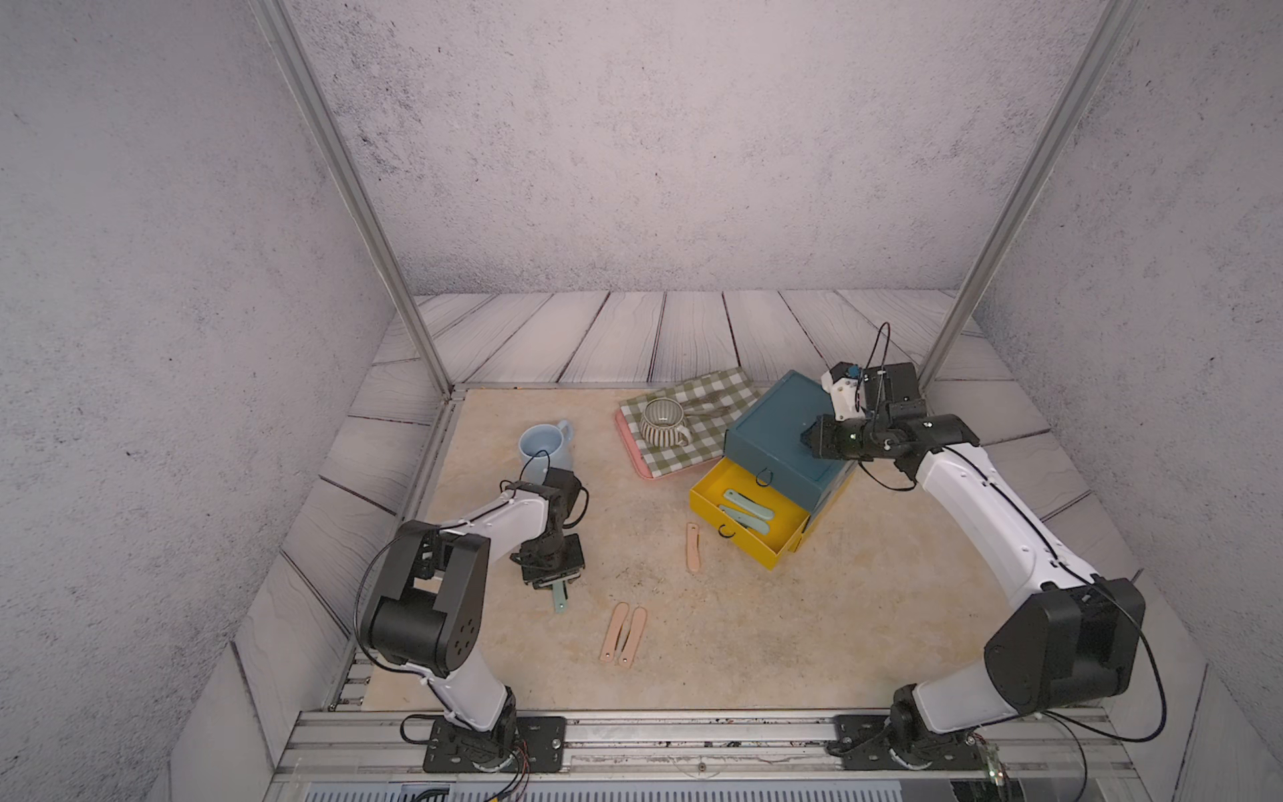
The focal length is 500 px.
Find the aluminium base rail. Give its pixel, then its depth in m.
(1069, 747), 0.749 m
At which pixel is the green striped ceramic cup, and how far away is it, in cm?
(662, 426), 106.0 cm
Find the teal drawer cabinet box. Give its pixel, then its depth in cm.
(783, 460), 81.2 cm
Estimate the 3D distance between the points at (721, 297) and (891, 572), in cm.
64.2
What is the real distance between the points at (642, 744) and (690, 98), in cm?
100.9
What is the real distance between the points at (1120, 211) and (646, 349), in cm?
84.8
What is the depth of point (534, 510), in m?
0.66
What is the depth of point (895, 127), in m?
0.84
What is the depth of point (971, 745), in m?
0.74
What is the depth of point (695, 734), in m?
0.76
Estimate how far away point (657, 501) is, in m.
1.02
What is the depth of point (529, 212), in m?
0.95
